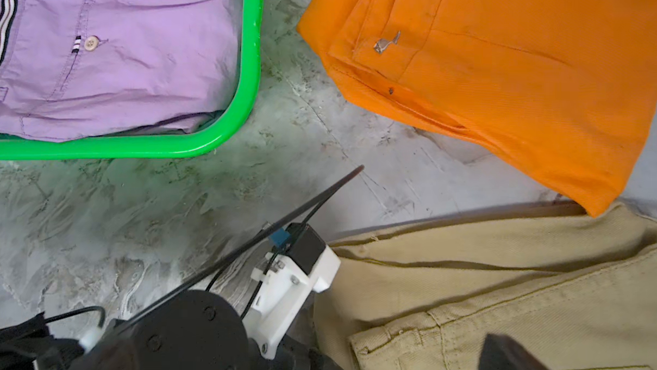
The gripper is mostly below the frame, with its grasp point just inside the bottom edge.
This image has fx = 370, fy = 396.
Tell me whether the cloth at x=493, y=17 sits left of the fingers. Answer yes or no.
No.

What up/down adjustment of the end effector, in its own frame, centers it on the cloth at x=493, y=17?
0.036 m up.

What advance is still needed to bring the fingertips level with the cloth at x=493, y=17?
0.293 m.

